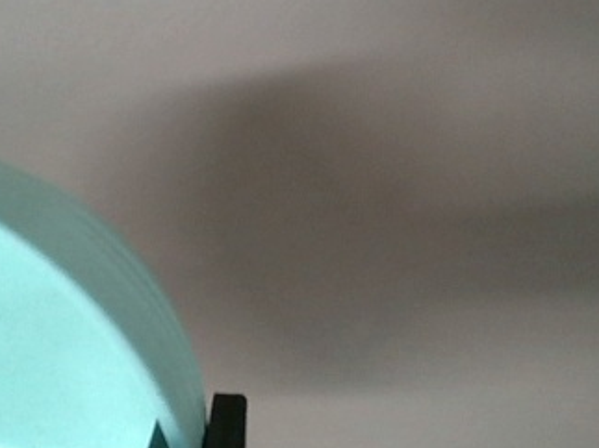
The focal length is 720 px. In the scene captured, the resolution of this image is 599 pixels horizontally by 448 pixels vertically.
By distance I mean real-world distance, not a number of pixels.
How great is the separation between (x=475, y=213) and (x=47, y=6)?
177mm

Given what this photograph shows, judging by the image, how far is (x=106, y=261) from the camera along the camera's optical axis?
128mm

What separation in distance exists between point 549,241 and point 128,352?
18.8 centimetres

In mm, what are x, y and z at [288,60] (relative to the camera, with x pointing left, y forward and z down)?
(4, 252, -58)

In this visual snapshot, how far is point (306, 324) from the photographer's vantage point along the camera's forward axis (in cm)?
29.9

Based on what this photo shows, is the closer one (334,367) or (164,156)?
(164,156)

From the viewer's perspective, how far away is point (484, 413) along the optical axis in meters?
0.300

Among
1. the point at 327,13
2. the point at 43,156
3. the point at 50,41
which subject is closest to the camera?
the point at 327,13

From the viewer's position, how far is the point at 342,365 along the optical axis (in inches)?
11.99

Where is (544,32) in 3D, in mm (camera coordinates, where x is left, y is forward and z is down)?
(-79, 232, -62)

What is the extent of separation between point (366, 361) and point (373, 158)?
0.090m

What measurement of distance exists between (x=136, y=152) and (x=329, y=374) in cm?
12.3

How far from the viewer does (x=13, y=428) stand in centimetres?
18.2

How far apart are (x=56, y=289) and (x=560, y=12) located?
174 millimetres

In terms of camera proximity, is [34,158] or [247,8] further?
[34,158]

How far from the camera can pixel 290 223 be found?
11.04 inches

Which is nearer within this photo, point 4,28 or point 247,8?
point 247,8

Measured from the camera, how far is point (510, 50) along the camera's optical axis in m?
0.237

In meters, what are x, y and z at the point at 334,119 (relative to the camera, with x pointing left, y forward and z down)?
(-0.013, 0.259, -0.038)

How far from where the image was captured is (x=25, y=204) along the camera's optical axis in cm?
12.5

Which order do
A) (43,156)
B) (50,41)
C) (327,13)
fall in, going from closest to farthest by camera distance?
(327,13) → (50,41) → (43,156)

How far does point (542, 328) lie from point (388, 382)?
0.065 m

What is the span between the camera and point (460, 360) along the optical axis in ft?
0.958
